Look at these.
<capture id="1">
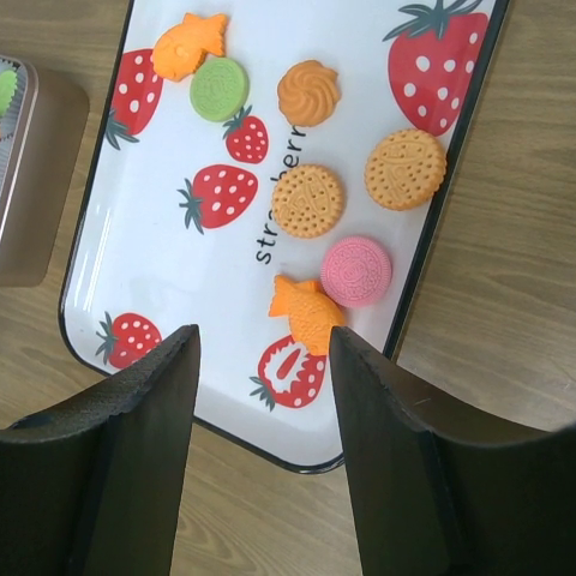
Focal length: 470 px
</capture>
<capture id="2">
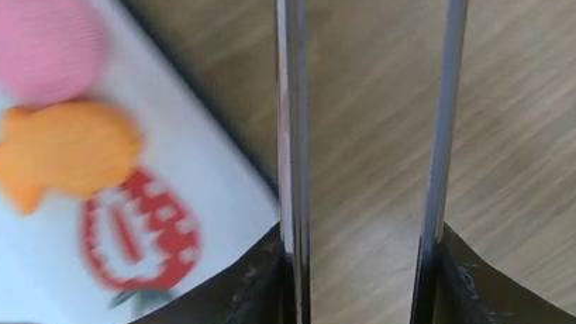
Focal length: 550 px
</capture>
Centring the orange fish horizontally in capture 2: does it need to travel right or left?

Right

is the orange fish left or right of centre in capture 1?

Left

